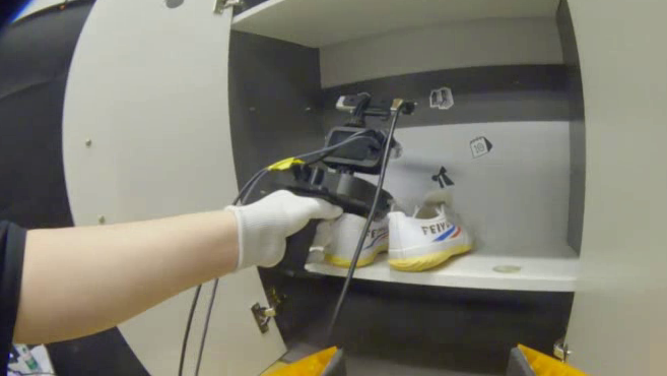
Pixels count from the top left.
The surface at x=509, y=102 has a depth from the camera of 47.9 cm.
The segment joining the surface at x=240, y=77 and the surface at x=622, y=163 has a length of 52.5 cm.
The depth of the surface at x=306, y=181 is 34.8 cm.
As far as I can tell, the surface at x=240, y=77 is 49.7 cm from the camera.
When the surface at x=622, y=163 and the surface at x=234, y=98 are compared by distance to the camera, the closer is the surface at x=622, y=163.
Of the surface at x=240, y=170 and the surface at x=638, y=168, the one nearer the lens is the surface at x=638, y=168.
